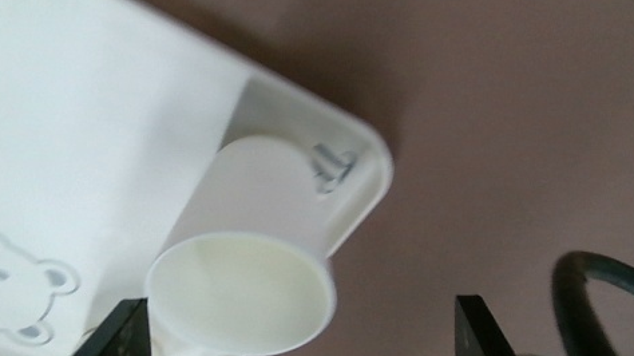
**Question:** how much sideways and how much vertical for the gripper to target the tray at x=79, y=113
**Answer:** 11.8 cm to the left, 5.0 cm up

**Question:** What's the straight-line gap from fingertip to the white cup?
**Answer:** 6.4 cm

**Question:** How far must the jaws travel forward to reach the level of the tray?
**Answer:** 10.4 cm

